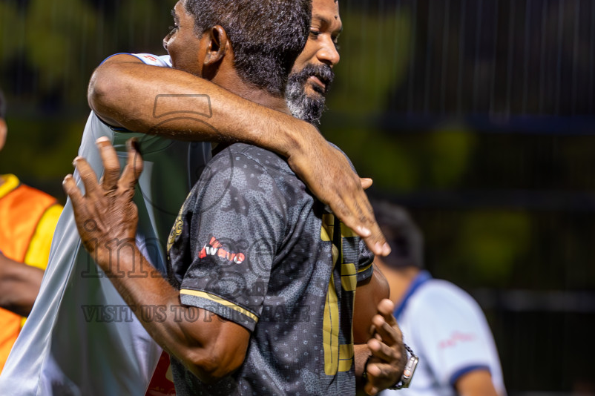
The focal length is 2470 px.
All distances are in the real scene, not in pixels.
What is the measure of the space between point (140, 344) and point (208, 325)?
1188 millimetres

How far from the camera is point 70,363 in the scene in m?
5.24

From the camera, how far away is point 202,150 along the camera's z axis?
5.34m

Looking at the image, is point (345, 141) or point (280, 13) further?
point (345, 141)

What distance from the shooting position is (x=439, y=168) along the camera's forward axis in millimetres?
22056

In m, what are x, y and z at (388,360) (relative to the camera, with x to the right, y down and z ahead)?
(0.18, 0.33, 5.01)

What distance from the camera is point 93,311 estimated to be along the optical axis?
5201mm

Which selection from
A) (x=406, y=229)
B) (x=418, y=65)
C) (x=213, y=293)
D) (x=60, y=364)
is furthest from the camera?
(x=418, y=65)

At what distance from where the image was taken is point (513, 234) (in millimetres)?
20998

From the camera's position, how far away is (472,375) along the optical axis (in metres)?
8.92

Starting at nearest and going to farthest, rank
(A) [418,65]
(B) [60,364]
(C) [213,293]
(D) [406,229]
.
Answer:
1. (C) [213,293]
2. (B) [60,364]
3. (D) [406,229]
4. (A) [418,65]

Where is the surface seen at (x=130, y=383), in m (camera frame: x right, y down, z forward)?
(-0.35, 0.39, 5.26)

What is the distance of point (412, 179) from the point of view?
22.1m

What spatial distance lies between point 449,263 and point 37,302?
16544 mm

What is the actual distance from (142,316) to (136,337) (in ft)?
3.58

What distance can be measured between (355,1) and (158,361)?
1588 cm

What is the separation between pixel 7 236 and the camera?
25.9ft

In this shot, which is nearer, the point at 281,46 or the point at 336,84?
the point at 281,46

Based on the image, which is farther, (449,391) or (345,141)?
(345,141)

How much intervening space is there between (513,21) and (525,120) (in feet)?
3.89

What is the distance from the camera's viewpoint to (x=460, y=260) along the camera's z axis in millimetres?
21841

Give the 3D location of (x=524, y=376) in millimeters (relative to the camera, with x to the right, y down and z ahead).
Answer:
(1829, 1437, 20008)

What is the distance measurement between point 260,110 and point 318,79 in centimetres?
89
